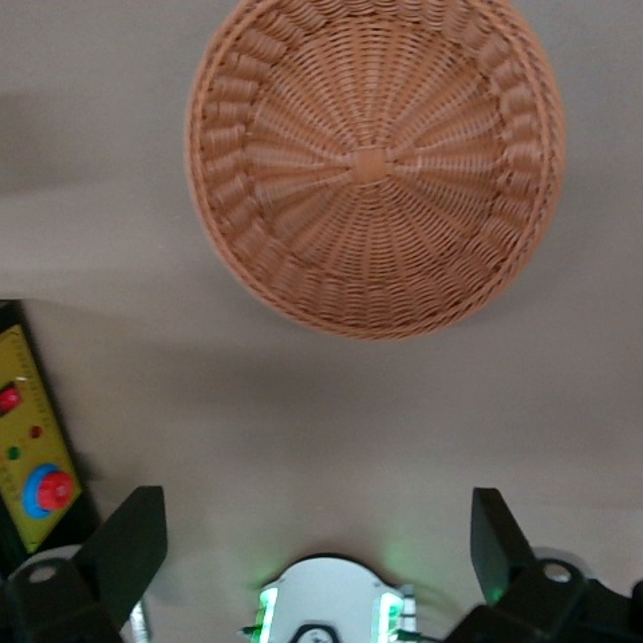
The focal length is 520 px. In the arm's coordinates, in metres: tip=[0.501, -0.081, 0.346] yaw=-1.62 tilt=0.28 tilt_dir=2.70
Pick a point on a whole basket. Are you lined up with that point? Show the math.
Whole basket: at (371, 161)
Where the gripper would land: (384, 236)
Error right in the picture ~ -0.011 m
Error up in the picture ~ 0.065 m
Picture right, in the arm's axes = (cos(yaw), sin(yaw)) = (cos(-1.62), sin(-1.62)) = (-0.049, -0.999)
Picture up, in the arm's axes = (-sin(yaw), cos(yaw)) = (0.999, -0.049)
Move = error right * picture right + error up * picture up = -0.011 * (-0.049, -0.999) + 0.065 * (0.999, -0.049) = (0.065, 0.008) m
Target = tip + move = (0.501, -0.081) + (0.065, 0.008) = (0.566, -0.073) m
Length of the move = sqrt(0.065**2 + 0.008**2) = 0.065 m
Lined up (within 0.02 m)? 0.065 >= 0.02, so no
